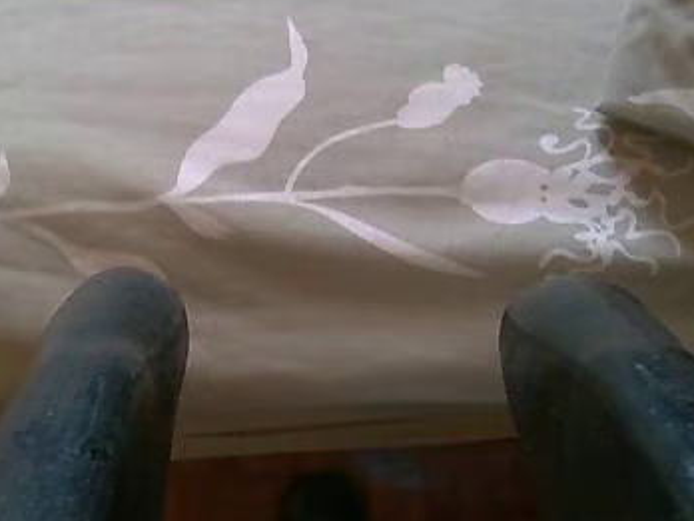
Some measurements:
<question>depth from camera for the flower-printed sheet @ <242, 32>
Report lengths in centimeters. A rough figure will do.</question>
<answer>Approx. 28 cm</answer>
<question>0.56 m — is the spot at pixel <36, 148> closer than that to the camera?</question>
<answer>Yep</answer>
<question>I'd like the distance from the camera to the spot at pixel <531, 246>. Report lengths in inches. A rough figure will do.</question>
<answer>Approx. 11 in</answer>
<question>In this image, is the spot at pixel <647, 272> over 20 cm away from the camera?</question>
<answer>Yep</answer>
